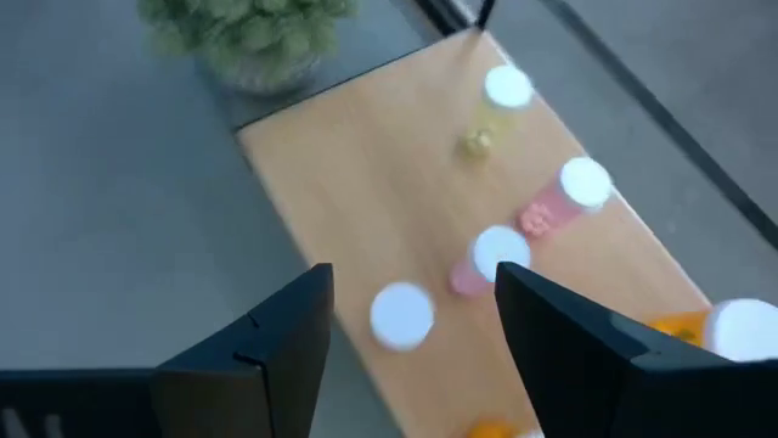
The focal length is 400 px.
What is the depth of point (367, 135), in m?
0.26
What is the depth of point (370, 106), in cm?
27.0
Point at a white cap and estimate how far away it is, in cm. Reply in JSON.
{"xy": [401, 309], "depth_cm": 16.4}
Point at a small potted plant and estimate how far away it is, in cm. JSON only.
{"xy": [260, 40], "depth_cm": 22.7}
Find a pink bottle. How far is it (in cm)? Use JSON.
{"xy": [576, 194], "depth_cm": 18.9}
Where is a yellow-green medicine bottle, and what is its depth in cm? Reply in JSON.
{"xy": [506, 96], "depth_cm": 20.7}
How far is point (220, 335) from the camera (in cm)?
6.6
